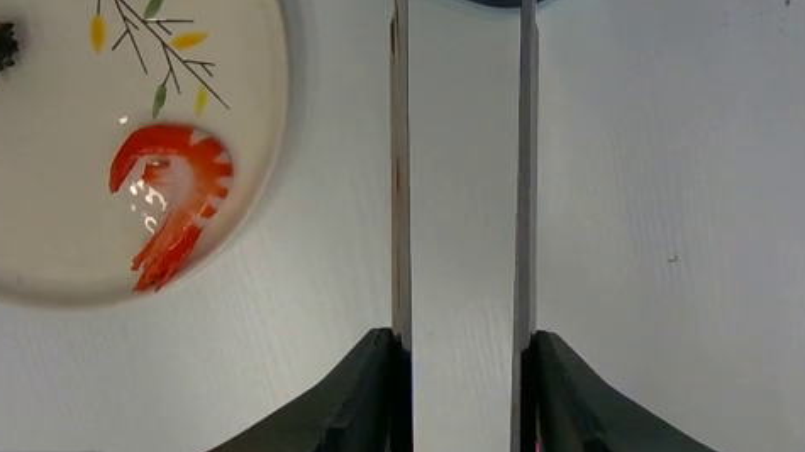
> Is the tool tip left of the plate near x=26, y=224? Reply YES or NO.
NO
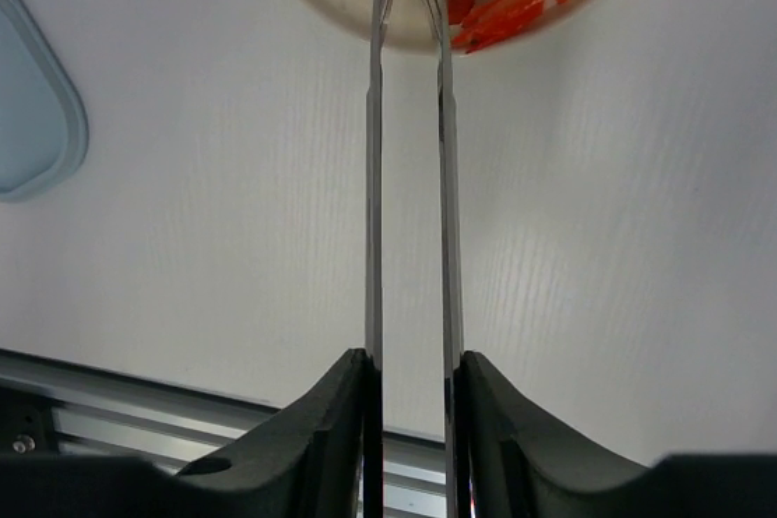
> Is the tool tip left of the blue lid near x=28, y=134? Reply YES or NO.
NO
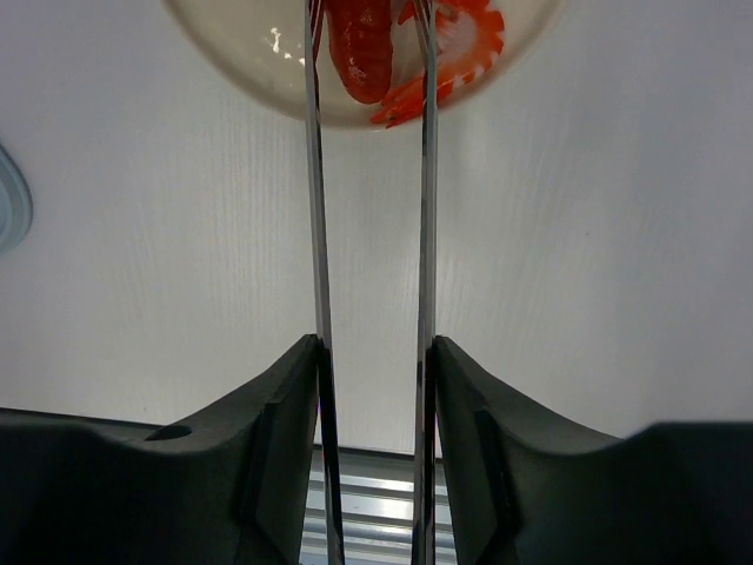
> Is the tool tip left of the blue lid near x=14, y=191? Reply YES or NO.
NO
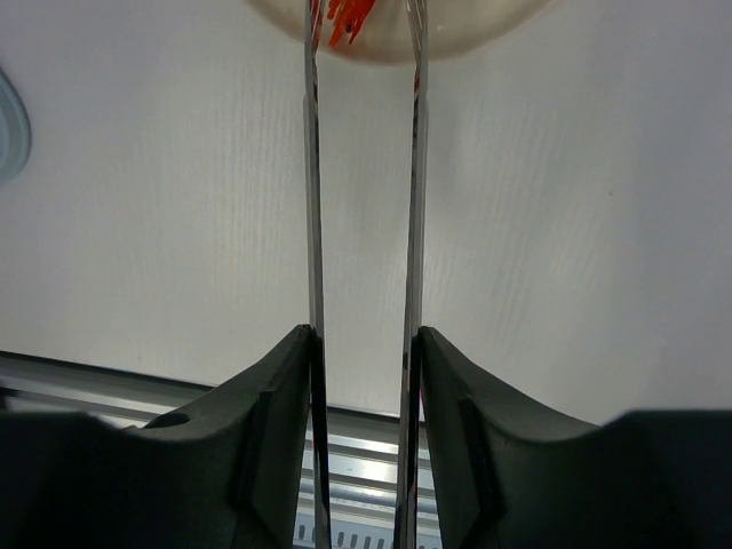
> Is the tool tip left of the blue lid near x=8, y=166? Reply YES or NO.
NO
